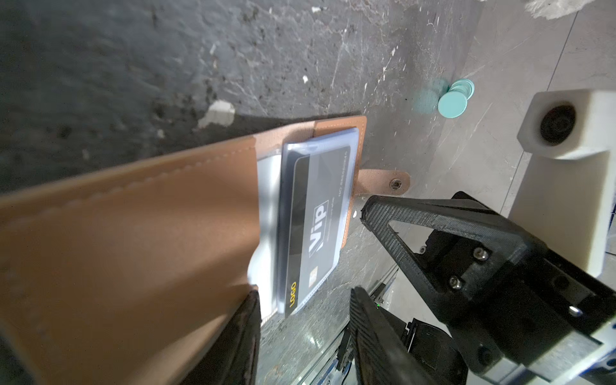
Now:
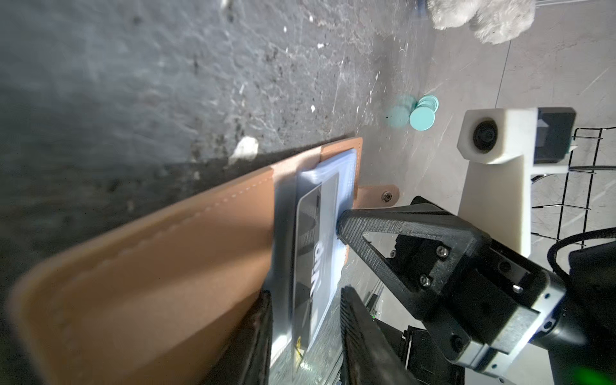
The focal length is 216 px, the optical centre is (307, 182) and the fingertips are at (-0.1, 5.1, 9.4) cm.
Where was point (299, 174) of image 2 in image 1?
[285, 147]
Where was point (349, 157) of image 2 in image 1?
[350, 136]
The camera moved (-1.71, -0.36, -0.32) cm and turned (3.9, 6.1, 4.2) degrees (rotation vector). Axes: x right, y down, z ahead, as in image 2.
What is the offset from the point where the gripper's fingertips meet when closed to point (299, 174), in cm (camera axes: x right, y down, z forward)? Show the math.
Same point in image 1: (285, 147)
Lens distortion: small
With the camera's turn undone = (285, 147) rotated by (-3.9, -6.1, -4.2) degrees = (260, 164)
Disparity in x = 260 - 299 = -39 px
Pixels from centre = 260 - 307 = -47 px
Depth = (focal length * move right - pixels from centre * move ahead) / disparity = (216 * (-1.71) - (-47) * (-0.32)) / (-39) = (-369.36 - 15.04) / (-39) = -384.4 / (-39) = 9.9 cm
Right of the camera = (x - centre x) * depth / focal length = (299 - 307) * 9.9 / 216 = -0.4 cm
Down from the camera = (y - centre y) * depth / focal length = (174 - 182) * 9.9 / 216 = -0.4 cm
From the fingertips = (right, down, depth) - fingertips = (-0.4, -0.4, 9.9) - (-0.1, 5.1, 9.4) = (-0.3, -5.5, 0.5) cm
Between the fingers? no
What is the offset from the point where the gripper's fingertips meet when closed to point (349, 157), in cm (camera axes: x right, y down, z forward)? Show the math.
Same point in image 1: (350, 136)
Lens distortion: small
With the camera's turn undone = (350, 136) rotated by (-3.9, -6.1, -4.2) degrees = (323, 150)
Disparity in x = 323 - 349 = -26 px
Pixels from centre = 323 - 307 = 16 px
Depth = (focal length * move right - pixels from centre * move ahead) / disparity = (216 * (-1.71) - 16 * (-0.32)) / (-26) = (-369.36 - (-5.12)) / (-26) = -364.24 / (-26) = 14.0 cm
Right of the camera = (x - centre x) * depth / focal length = (349 - 307) * 14.0 / 216 = 2.7 cm
Down from the camera = (y - centre y) * depth / focal length = (157 - 182) * 14.0 / 216 = -1.6 cm
From the fingertips = (right, down, depth) - fingertips = (2.7, -1.6, 14.0) - (-0.1, 5.1, 9.4) = (2.8, -6.7, 4.6) cm
Between the fingers? no
